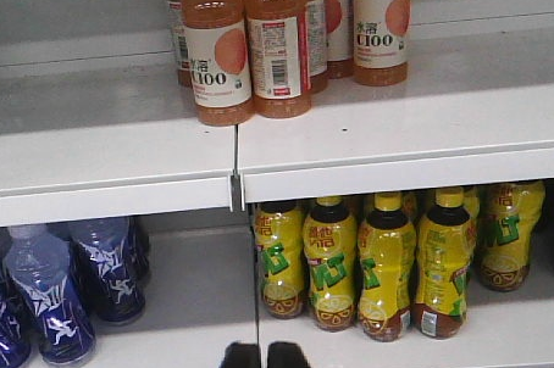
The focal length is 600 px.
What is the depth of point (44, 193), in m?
0.56
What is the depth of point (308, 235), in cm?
73.2
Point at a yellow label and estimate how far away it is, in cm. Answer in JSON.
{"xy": [444, 252], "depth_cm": 69.3}
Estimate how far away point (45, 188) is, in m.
0.57
